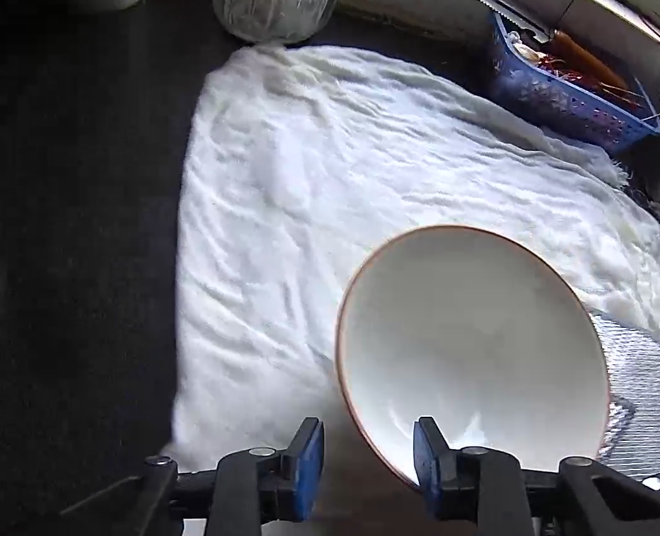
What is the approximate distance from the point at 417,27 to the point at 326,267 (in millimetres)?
270

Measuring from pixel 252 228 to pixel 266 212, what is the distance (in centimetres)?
1.2

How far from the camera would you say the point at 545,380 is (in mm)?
173

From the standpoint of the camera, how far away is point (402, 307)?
0.170 m

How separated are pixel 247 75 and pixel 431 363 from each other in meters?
0.214

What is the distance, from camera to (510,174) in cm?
30.6

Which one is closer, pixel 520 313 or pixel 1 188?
pixel 520 313

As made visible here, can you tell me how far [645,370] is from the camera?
0.246m

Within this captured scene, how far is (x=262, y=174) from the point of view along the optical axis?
25.3 centimetres

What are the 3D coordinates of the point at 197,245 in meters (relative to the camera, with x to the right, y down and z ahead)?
(-0.064, -0.012, 0.223)

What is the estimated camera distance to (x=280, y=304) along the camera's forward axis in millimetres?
220

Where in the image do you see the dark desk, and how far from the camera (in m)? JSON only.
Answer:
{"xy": [11, 209], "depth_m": 0.209}

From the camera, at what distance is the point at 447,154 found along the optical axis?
0.988 ft

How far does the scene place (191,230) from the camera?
8.88 inches

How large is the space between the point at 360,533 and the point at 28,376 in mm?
159

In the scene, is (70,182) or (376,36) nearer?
(70,182)

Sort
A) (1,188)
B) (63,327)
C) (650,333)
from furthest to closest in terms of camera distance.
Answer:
(650,333) → (1,188) → (63,327)

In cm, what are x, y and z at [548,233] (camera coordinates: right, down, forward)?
(14.2, -2.5, 28.7)
